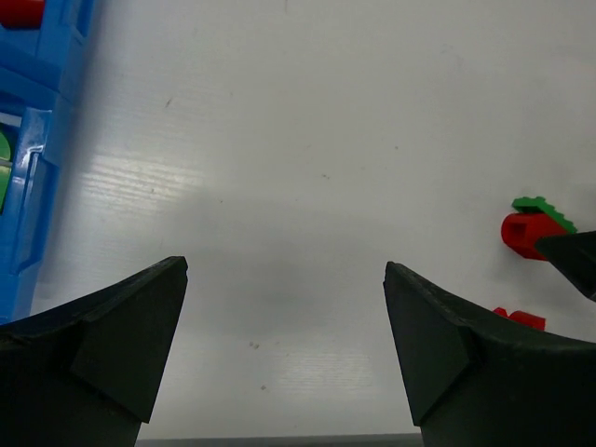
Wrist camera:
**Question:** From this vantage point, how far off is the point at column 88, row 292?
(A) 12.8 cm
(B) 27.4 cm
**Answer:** (B)

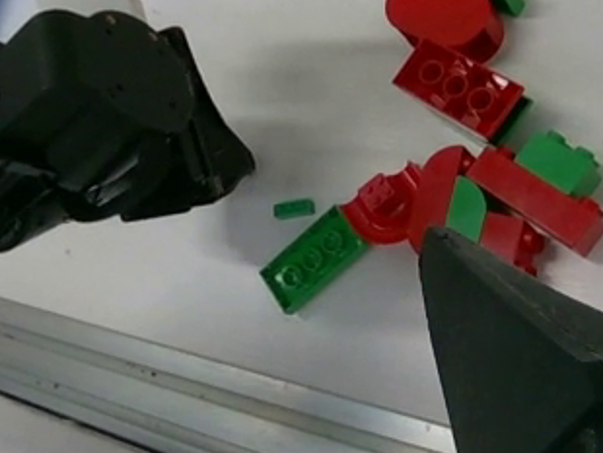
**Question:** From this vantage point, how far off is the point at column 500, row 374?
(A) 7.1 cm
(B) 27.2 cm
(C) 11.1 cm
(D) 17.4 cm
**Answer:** (C)

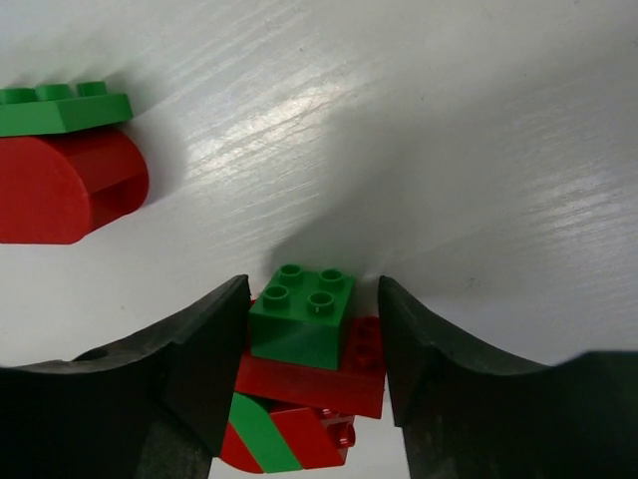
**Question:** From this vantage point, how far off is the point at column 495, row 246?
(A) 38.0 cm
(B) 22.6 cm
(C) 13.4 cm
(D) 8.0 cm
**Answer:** (C)

